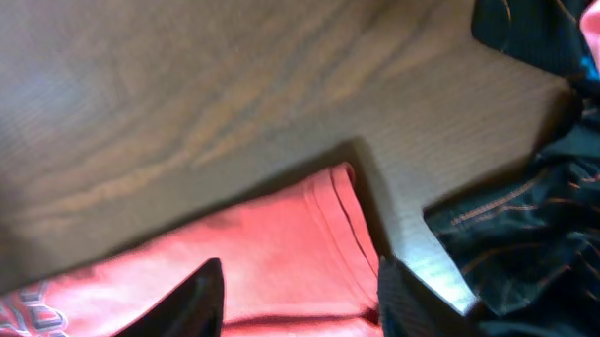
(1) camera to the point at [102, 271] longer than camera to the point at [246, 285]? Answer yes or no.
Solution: Yes.
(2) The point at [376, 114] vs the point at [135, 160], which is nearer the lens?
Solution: The point at [376, 114] is nearer.
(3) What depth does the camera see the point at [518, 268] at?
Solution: Estimated at 17.3 cm.
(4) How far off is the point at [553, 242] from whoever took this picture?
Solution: That's 17.4 cm.
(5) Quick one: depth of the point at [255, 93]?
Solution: Looks like 22.1 cm.
